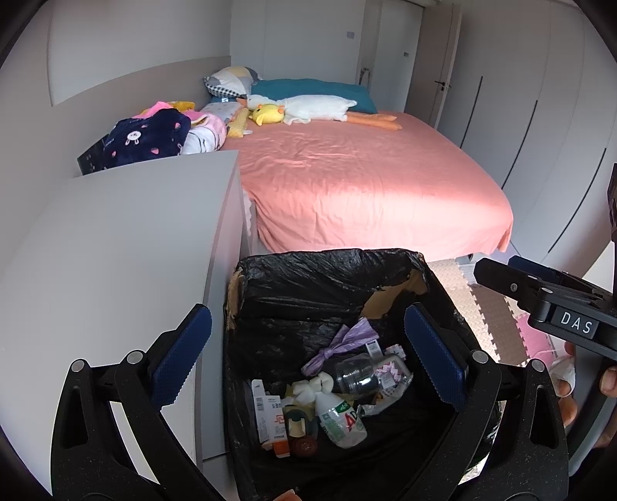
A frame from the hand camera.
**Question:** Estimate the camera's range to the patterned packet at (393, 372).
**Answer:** 38.9 centimetres

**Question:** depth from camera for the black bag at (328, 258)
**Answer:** 37.3 centimetres

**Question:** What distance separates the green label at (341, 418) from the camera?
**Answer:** 32.8 centimetres

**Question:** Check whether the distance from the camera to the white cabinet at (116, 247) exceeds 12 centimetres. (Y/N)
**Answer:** Y

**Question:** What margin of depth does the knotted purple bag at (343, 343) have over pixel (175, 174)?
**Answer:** 8.2 centimetres

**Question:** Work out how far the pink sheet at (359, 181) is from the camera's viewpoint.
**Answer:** 93.1 centimetres

